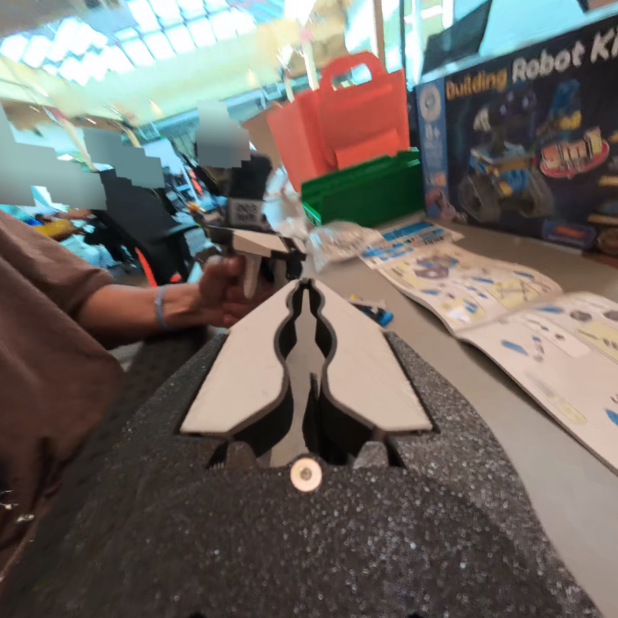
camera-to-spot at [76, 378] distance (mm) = 303
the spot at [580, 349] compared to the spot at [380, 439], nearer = spot at [380, 439]
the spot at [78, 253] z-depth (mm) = 3773
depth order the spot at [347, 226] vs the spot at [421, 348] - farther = spot at [347, 226]
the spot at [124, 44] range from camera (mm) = 4464
